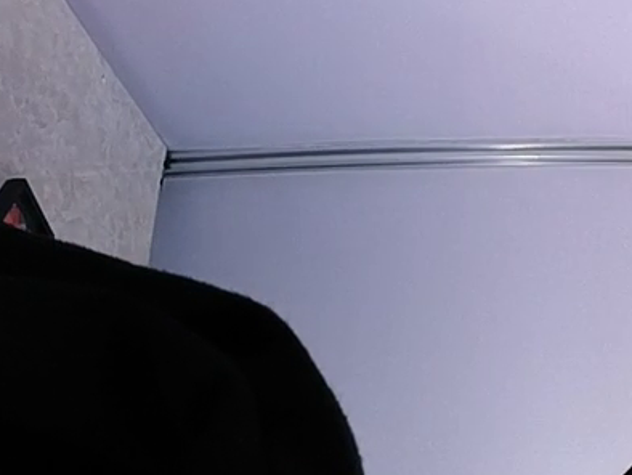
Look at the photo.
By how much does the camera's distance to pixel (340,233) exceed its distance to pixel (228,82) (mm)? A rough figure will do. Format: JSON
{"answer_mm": 116}
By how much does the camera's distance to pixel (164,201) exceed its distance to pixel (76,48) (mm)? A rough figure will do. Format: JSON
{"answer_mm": 303}
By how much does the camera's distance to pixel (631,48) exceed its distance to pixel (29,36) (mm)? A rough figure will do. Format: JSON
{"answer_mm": 121}
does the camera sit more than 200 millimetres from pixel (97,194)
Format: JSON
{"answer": true}
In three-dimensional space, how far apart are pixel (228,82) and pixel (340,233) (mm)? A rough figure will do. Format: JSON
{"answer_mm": 260}
